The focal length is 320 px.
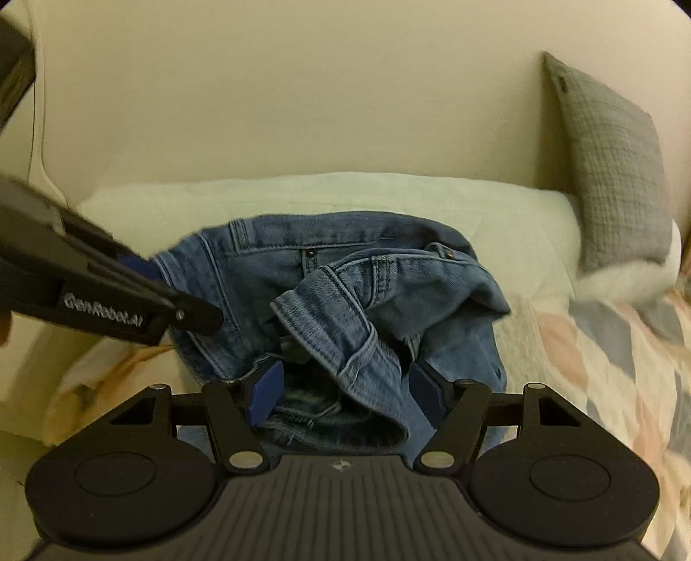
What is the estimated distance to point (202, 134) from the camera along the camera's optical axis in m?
0.412

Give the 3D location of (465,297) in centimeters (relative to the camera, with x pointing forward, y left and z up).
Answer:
(19.5, -7.7, -0.2)

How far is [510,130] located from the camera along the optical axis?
0.474 m

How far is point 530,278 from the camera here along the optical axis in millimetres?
409

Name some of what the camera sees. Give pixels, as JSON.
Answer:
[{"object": "grey cushion", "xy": [613, 172]}]

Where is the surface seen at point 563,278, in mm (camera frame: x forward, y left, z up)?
(426, -349, 26)

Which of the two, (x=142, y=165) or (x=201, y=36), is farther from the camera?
(x=142, y=165)

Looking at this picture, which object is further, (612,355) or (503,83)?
(503,83)

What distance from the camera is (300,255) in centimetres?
20.0

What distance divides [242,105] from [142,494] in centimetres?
48.9

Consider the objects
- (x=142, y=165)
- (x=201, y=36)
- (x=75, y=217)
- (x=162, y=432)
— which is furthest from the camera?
(x=142, y=165)

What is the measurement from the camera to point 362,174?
414 mm

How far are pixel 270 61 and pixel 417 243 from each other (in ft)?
1.226

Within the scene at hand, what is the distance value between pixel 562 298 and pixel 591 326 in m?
0.069

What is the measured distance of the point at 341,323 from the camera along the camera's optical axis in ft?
0.554

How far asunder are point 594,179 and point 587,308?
0.750 ft

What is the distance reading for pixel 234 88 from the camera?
38.0 cm

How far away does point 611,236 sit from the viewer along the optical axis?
39.9 centimetres
